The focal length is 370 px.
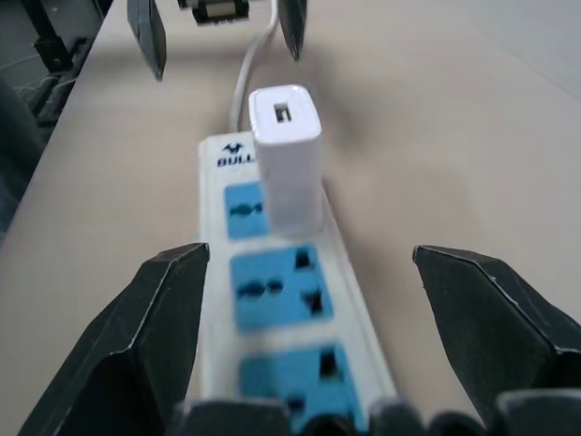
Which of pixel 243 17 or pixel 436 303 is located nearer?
pixel 436 303

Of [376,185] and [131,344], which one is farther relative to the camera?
[376,185]

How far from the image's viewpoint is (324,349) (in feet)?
0.40

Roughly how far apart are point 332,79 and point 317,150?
0.651ft

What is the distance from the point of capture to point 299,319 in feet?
0.42

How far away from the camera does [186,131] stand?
0.849 feet

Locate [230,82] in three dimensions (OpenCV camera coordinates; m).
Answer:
(-0.050, -0.111, 0.301)

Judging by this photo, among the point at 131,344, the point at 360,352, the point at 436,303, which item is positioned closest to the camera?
the point at 131,344

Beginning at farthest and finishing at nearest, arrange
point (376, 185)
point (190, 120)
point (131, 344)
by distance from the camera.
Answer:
point (190, 120) > point (376, 185) > point (131, 344)

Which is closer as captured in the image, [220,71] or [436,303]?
[436,303]

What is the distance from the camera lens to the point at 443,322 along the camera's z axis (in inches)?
3.58

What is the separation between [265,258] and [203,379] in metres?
0.05

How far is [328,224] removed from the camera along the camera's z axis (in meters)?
0.16

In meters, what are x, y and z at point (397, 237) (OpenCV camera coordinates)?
(0.054, 0.010, 0.188)

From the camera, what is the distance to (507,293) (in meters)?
0.07

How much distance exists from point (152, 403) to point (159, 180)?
181mm

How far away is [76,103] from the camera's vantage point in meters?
0.30

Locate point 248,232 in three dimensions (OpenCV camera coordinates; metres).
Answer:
(-0.017, 0.006, 0.154)

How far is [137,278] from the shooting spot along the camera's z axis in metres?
0.07

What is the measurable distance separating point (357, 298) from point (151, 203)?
0.14m

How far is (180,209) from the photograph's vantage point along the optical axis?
0.21 meters

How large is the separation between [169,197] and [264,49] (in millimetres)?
195

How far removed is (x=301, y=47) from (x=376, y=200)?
0.307 feet
